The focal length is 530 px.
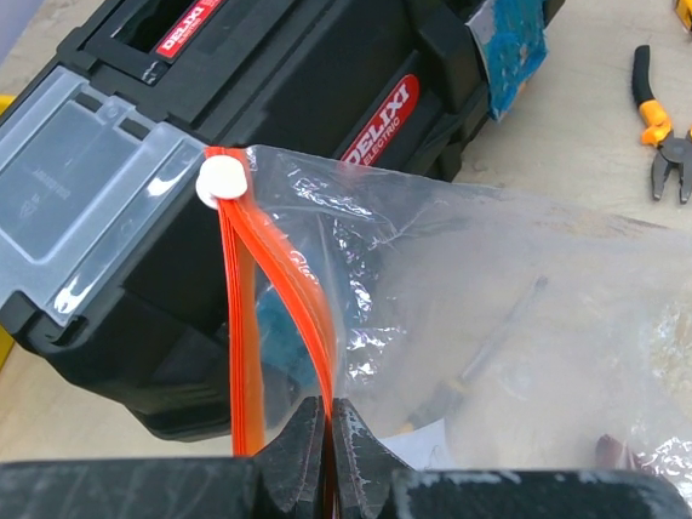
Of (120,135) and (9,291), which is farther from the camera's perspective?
(120,135)

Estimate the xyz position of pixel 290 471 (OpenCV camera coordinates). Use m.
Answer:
(-0.009, 0.034, 0.084)

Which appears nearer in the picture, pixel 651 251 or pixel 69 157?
pixel 69 157

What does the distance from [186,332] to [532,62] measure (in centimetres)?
28.7

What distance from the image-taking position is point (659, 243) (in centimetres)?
36.5

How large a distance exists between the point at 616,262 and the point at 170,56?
12.28 inches

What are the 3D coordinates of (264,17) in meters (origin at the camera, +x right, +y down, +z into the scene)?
(-0.040, -0.120, 0.263)

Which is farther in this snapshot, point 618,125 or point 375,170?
point 618,125

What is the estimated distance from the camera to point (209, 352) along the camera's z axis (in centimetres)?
25.4

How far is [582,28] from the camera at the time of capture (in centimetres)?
46.2

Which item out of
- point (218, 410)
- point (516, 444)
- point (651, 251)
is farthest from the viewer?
point (651, 251)

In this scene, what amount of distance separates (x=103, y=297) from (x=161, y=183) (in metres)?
0.057

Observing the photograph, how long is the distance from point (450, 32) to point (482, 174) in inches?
6.18

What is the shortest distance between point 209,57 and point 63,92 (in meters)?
0.092

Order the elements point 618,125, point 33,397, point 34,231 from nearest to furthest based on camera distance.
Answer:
point 34,231 → point 618,125 → point 33,397

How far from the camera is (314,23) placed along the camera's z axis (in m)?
0.257

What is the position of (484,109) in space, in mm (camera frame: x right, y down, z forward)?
(90, -97, 347)

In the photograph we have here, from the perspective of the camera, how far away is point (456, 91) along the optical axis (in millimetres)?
315

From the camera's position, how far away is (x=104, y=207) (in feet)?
0.794

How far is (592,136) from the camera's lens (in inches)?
16.34

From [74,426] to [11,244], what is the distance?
0.258 metres

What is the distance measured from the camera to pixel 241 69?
0.254 metres

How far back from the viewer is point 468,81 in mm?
321
